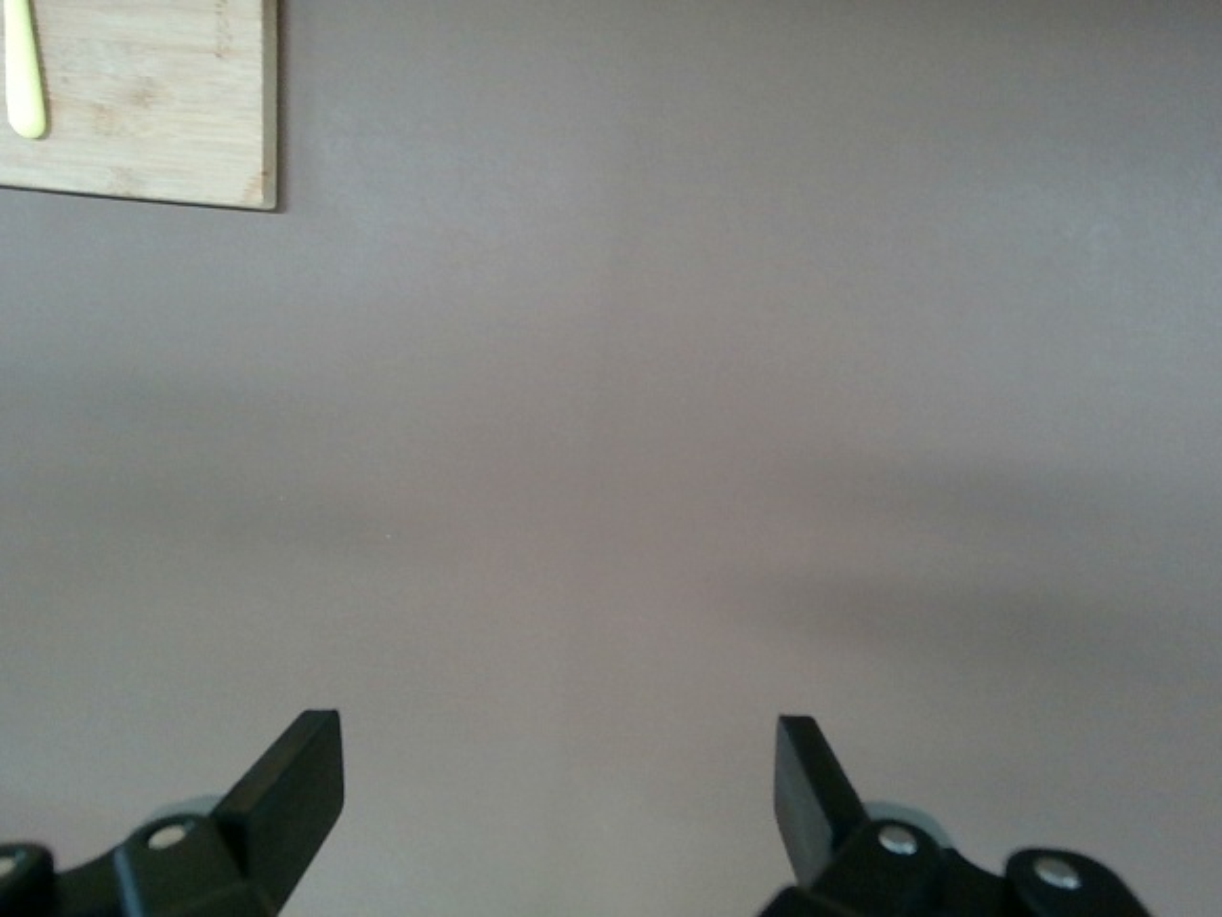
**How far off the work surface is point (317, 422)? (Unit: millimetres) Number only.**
0

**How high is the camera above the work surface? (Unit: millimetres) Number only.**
494

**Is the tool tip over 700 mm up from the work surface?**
No

